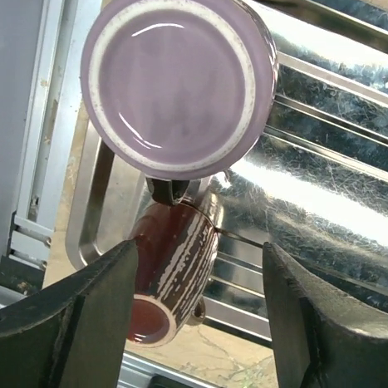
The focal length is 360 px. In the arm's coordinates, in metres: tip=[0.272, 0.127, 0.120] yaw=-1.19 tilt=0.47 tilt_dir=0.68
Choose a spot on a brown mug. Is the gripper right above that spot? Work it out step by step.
Brown mug: at (168, 267)
Going straight down, the gripper lands at: (229, 167)
Offset right in the image ≈ -0.027 m
Offset up in the image ≈ -0.042 m
Image right, in the arm's axes = (cos(yaw), sin(yaw)) = (cos(-1.19), sin(-1.19)) = (0.372, -0.928)
Image up, in the arm's axes = (-sin(yaw), cos(yaw)) = (0.928, 0.372)
Move = offset right × image right + offset up × image up = -0.027 × (0.372, -0.928) + (-0.042) × (0.928, 0.372) = (-0.049, 0.009) m
Target = tip + move = (0.272, 0.127) + (-0.049, 0.009) = (0.223, 0.136) m
Length of the move = √((-0.049)² + 0.009²) = 0.050 m
Lined up (within 0.02 m)? 0.050 ≥ 0.02, so no
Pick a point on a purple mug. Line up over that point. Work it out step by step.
Purple mug: at (180, 76)
Going straight down, the gripper lands at: (229, 167)
Offset right in the image ≈ -0.011 m
Offset up in the image ≈ 0.066 m
Image right, in the arm's axes = (cos(yaw), sin(yaw)) = (cos(-1.19), sin(-1.19)) = (0.372, -0.928)
Image up, in the arm's axes = (-sin(yaw), cos(yaw)) = (0.928, 0.372)
Move = offset right × image right + offset up × image up = -0.011 × (0.372, -0.928) + 0.066 × (0.928, 0.372) = (0.057, 0.035) m
Target = tip + move = (0.272, 0.127) + (0.057, 0.035) = (0.329, 0.162) m
Length of the move = √(0.057² + 0.035²) = 0.067 m
Already lined up (within 0.02 m)? 0.067 ≥ 0.02, so no
